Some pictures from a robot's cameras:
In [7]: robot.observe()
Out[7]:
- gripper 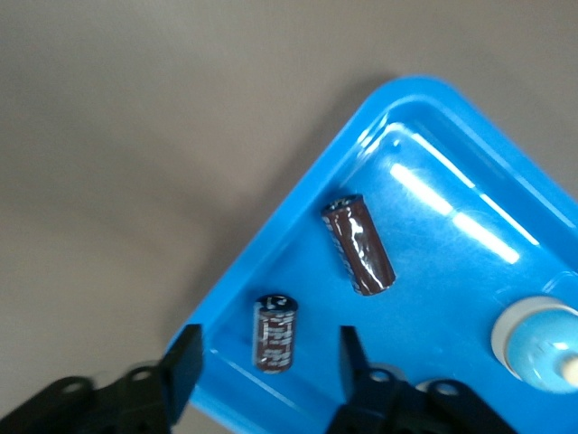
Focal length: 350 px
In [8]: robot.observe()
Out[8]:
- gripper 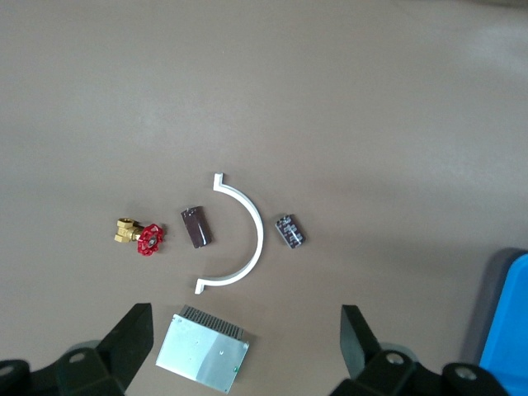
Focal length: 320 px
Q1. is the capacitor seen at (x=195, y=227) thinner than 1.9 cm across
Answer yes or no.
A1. no

